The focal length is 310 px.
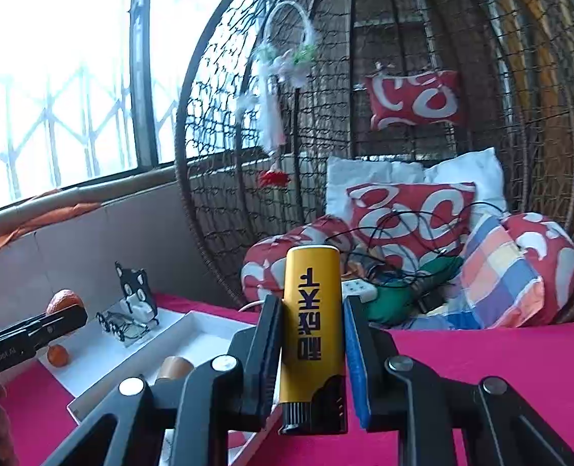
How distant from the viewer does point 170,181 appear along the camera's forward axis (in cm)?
87.2

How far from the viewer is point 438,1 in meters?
0.827

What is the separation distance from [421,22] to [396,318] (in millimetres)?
958

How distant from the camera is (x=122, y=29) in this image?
0.781 meters

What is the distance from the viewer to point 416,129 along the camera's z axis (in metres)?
0.982

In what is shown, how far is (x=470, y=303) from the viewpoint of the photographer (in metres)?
0.522

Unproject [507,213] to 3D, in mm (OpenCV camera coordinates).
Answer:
(590, -47, 691)

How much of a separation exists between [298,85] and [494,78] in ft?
2.566

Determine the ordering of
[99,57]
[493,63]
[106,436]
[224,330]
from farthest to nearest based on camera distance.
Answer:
[493,63] → [99,57] → [224,330] → [106,436]

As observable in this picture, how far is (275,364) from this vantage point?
9.5 centimetres

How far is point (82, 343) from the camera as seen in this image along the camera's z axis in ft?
1.717

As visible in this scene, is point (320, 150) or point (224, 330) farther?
point (320, 150)

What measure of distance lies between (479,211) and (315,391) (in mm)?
850

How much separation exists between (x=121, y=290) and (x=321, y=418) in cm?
73.2

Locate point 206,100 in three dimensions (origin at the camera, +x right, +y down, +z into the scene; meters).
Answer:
(-0.203, -0.326, 0.713)

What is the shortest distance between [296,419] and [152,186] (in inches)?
32.87

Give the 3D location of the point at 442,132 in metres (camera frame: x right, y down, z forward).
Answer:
(0.536, -0.347, 0.951)

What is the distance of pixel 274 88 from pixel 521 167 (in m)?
0.723

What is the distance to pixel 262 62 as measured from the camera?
0.708m

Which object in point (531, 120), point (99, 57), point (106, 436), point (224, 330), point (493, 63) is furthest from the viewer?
point (493, 63)

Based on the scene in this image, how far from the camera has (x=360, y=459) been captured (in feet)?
0.896

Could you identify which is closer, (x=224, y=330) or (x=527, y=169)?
(x=224, y=330)
